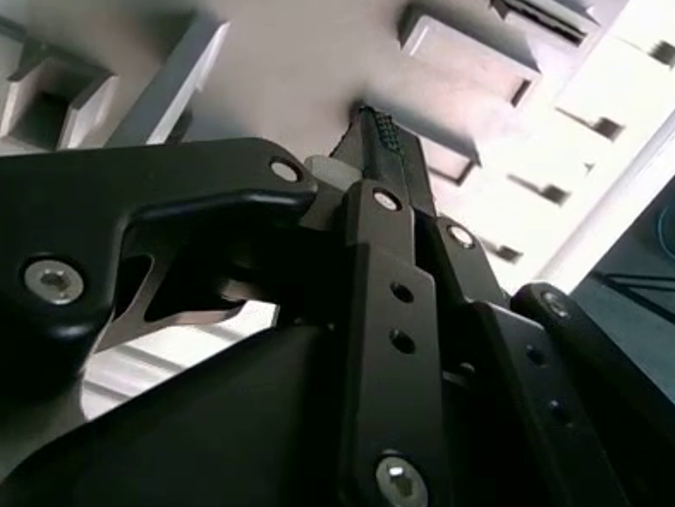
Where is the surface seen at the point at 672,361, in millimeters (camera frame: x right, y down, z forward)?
(738, 237, 1523)

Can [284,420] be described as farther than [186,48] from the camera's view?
No

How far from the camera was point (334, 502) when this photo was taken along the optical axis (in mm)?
67

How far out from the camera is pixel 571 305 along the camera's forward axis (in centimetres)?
12.6

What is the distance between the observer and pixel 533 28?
24.9 centimetres

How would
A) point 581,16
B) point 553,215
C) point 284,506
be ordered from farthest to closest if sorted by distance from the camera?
point 553,215, point 581,16, point 284,506

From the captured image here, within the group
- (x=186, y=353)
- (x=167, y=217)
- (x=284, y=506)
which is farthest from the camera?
(x=186, y=353)

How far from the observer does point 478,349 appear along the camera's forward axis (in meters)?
0.101

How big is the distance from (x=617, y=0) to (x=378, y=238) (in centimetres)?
21.1

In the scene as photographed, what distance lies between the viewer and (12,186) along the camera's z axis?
8.4cm

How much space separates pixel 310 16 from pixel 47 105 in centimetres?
11.7

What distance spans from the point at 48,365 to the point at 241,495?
2.5 centimetres

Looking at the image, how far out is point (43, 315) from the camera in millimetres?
72

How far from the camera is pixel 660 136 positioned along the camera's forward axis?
30.7 centimetres

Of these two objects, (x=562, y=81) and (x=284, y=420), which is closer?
(x=284, y=420)

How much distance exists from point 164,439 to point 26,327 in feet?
0.061

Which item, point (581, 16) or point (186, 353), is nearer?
point (581, 16)

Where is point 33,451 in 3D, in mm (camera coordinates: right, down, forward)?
(-31, 20, 71)

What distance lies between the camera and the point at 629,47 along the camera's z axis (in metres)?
0.282

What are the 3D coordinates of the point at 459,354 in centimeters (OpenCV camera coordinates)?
(1.9, 1.5, 10.6)

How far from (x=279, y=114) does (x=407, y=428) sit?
9.42 inches

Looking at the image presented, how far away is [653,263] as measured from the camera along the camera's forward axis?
1.357 m
